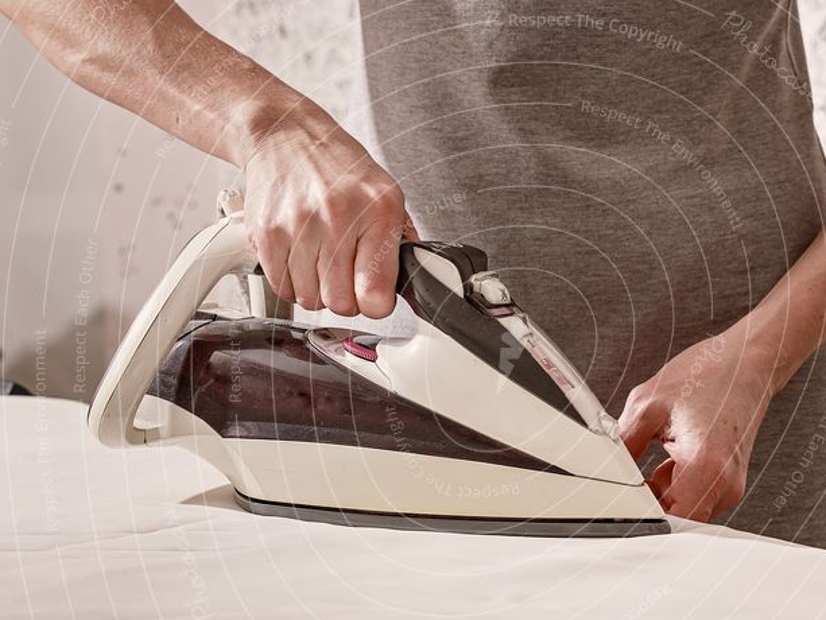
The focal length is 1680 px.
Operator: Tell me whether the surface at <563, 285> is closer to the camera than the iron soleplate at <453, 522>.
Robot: no
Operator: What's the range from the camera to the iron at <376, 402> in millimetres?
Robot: 861 mm
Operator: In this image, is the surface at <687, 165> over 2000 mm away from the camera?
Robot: no
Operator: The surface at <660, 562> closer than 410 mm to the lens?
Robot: no
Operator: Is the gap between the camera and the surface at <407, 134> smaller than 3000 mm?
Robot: yes
